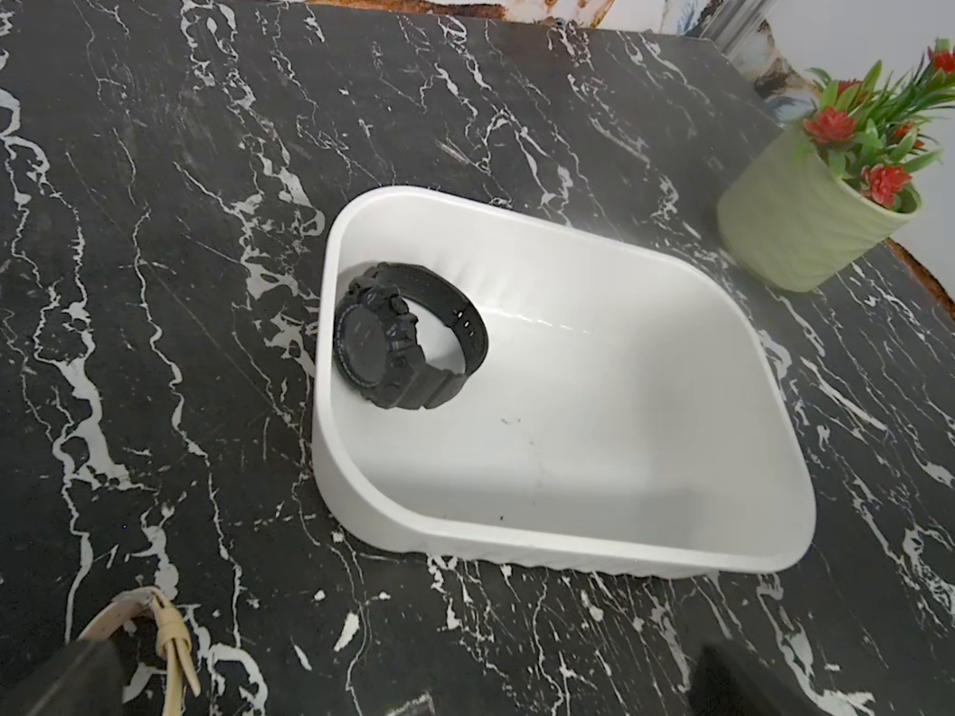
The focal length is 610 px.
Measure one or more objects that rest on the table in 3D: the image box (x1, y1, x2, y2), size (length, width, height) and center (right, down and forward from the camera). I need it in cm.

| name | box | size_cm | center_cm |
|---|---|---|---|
| white plastic tray | [313, 187, 815, 577] | [24.3, 16.2, 6.5] | [3.6, 2.0, 31.0] |

